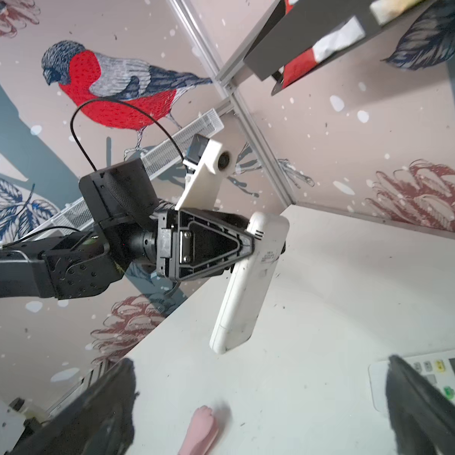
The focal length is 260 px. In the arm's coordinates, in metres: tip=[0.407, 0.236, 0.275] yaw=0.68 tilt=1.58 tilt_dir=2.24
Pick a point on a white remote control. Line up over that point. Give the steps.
White remote control: pixel (251, 277)
Going straight down, the gripper lands: below the picture
Gap right in the picture ≈ -0.031 m
Gap up in the picture ≈ 0.127 m
Picture right, in the arm's axes = (cos(yaw), sin(yaw)) = (cos(0.68), sin(0.68)) = (0.778, 0.629)
Picture up, in the arm's axes = (-sin(yaw), cos(yaw)) = (-0.629, 0.778)
Move = gap right · picture right + gap up · picture up = -0.031 · (0.778, 0.629) + 0.127 · (-0.629, 0.778) = (-0.104, 0.079) m
Target = tip + move = (0.407, 0.236) + (-0.104, 0.079) = (0.303, 0.315) m
Distance to move = √((-0.104)² + 0.079²) = 0.131 m
Lined up to begin with (within 0.02 m)? 0.131 ≥ 0.02, so no
